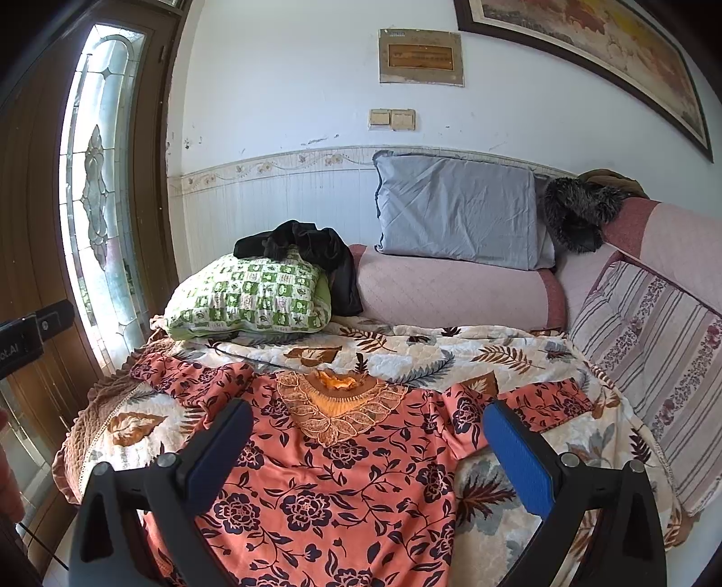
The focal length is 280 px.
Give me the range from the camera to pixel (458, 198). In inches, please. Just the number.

32

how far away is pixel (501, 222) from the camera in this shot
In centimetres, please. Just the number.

82

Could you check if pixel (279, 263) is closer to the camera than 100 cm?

yes

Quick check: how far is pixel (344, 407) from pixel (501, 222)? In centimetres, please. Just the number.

76

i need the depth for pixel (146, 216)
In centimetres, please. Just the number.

88

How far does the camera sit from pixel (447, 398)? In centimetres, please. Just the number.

52

